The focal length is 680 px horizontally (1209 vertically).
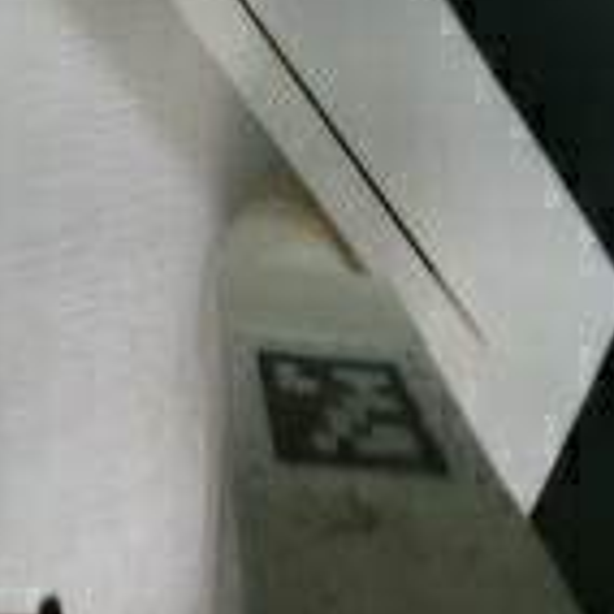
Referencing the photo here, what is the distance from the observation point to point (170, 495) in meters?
0.148

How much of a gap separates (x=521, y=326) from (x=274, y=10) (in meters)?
0.055

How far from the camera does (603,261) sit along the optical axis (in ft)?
0.419

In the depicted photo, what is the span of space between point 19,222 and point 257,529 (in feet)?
0.294

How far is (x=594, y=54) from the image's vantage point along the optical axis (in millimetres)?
149

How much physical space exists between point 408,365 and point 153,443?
0.070 meters

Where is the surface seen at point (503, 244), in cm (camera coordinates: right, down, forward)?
(3.5, -0.6, 12.3)

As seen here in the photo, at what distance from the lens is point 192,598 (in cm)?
15.3

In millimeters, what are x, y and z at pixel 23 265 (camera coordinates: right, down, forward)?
(-57, -5, 135)

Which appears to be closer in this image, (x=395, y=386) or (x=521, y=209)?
(x=395, y=386)

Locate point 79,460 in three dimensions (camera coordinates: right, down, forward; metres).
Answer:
(-0.048, 0.018, 0.143)

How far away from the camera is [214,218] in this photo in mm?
139

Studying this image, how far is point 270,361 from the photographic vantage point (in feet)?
0.295

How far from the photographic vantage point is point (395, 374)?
0.093m

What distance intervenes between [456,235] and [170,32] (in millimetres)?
59

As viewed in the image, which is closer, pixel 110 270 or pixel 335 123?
pixel 335 123

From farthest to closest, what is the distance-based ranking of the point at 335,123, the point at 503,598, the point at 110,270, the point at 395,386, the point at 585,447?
the point at 585,447 → the point at 110,270 → the point at 335,123 → the point at 395,386 → the point at 503,598

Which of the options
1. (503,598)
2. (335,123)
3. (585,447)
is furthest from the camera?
(585,447)

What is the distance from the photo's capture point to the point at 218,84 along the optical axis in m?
0.135

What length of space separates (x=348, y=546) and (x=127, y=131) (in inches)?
3.40

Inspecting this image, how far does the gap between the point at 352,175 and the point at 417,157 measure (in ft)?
0.037

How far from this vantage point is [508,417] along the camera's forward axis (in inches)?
5.08

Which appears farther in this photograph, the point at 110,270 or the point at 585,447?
the point at 585,447
